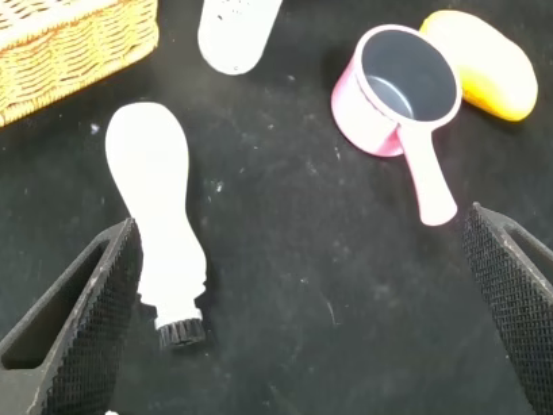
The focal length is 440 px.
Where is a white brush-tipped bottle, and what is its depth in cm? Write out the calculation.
Position in the image: (145, 139)
Edge pixels: (137, 103), (185, 344)
Size in pixels = √((185 - 137)² + (344 - 103)²) = 246 px
Physical size ≈ 14.7 cm
Distance = focal length · physical size / size in pixels = 440 · 14.7 / 246 = 26.3 cm
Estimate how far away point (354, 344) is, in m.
0.291
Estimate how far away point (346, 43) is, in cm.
38.2
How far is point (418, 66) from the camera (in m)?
0.342
